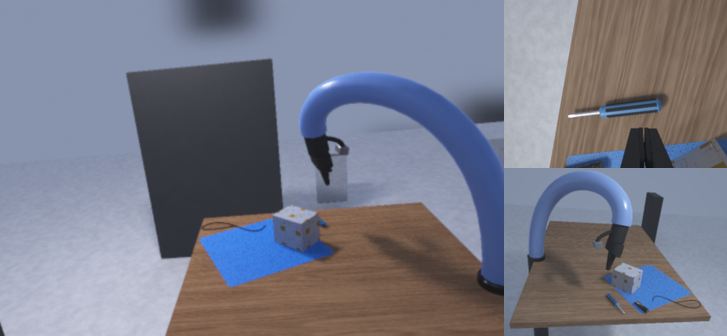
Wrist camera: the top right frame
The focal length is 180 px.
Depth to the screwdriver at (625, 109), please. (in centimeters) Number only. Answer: 22.5
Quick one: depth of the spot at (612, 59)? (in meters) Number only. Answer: 0.237
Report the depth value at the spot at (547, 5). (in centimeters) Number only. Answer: 112.9
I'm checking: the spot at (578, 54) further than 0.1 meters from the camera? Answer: Yep
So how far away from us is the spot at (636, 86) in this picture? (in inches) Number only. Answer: 9.2
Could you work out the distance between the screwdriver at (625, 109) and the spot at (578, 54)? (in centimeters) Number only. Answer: 9.6
